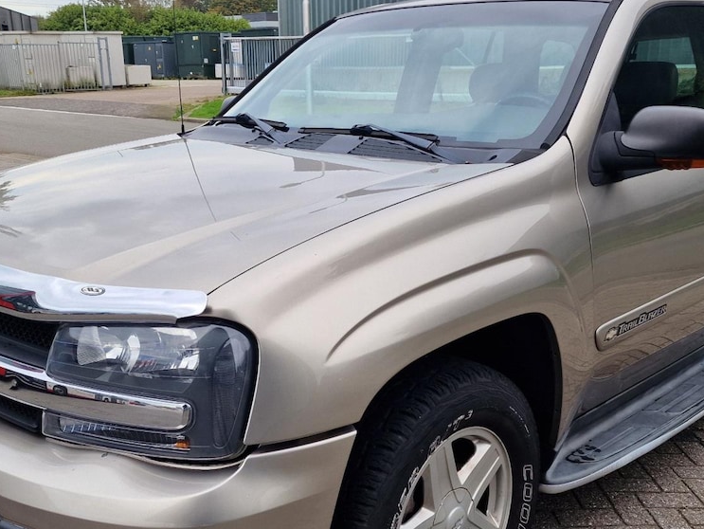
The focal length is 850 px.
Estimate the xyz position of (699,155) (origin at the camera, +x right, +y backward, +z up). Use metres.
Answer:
(1.01, -2.46, 0.31)

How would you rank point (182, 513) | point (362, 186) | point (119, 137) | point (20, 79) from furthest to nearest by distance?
point (20, 79) > point (119, 137) > point (362, 186) > point (182, 513)

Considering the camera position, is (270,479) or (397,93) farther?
(397,93)

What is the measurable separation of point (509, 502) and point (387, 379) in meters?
0.75

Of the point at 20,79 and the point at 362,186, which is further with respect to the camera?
the point at 20,79

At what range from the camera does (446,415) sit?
205 centimetres

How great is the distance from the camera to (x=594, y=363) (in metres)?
2.63

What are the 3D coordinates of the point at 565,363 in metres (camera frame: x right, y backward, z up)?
(0.63, -2.49, -0.29)

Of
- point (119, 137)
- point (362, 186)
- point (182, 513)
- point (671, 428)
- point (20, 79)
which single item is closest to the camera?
point (182, 513)

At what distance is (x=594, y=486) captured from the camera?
10.8 ft

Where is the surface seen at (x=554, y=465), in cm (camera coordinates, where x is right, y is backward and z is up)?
(63, -262, -62)

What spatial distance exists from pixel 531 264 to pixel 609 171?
0.52 meters

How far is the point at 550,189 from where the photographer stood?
2.44 m

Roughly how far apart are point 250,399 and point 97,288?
0.41 meters

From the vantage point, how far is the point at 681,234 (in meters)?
2.90

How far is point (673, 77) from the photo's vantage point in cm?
307

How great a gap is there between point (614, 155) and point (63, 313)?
166 centimetres

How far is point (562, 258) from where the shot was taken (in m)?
2.40

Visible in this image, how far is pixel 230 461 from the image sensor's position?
5.76 feet

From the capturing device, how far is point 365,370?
184 cm

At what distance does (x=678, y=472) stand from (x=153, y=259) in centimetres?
247

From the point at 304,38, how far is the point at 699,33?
175cm

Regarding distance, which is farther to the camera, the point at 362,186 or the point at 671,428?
the point at 671,428
